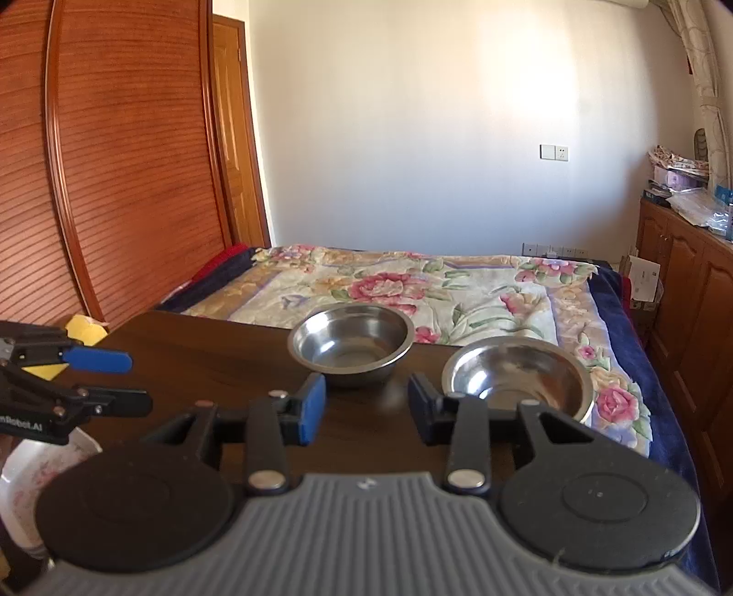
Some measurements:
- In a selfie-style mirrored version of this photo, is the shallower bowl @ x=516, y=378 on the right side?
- No.
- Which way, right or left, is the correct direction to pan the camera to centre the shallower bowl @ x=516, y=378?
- Right.
